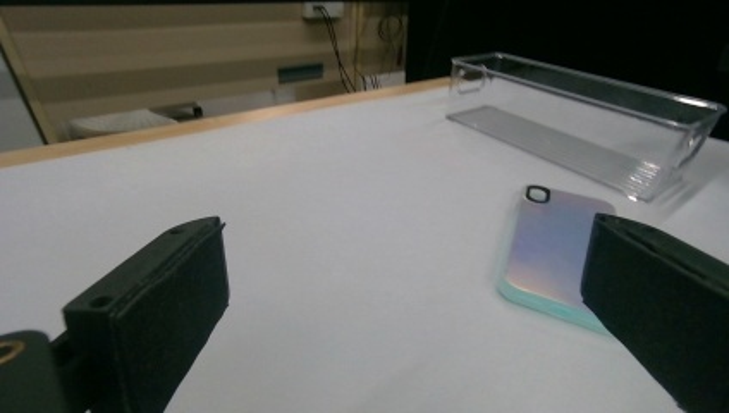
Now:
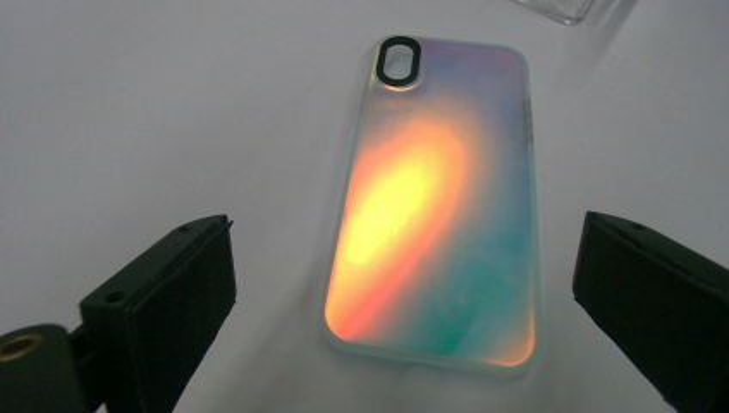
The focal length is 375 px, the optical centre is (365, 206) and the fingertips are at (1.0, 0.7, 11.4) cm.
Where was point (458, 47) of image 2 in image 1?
[573, 196]
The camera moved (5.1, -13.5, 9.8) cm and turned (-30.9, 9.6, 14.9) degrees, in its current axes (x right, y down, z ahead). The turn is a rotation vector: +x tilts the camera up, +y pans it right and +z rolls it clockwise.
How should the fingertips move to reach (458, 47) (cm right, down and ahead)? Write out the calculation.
Same point in image 1: (573, 196)
Lens distortion: small
Without the rotation = (573, 196) rotated by (30.9, -9.6, -14.9) degrees = (492, -77)
Shift in y = -77 - 47 = -124 px
Pixels from centre = -77 - 206 = -283 px
Depth = (focal length * move down - pixels from centre * move ahead) / shift = (375 * (-13.5) - (-283) * 9.8) / (-124) = (-5062.5 - (-2773.4)) / (-124) = -2289.1 / (-124) = 18.5 cm
Right of the camera = (x - centre x) * depth / focal length = (458 - 365) * 18.5 / 375 = 4.6 cm
Down from the camera = (y - centre y) * depth / focal length = (47 - 206) * 18.5 / 375 = -7.8 cm
From the fingertips = (right, down, depth) - fingertips = (4.6, -7.8, 18.5) - (1.0, 0.7, 11.4) = (3.6, -8.5, 7.1) cm
Is that point where the fingertips would close? no
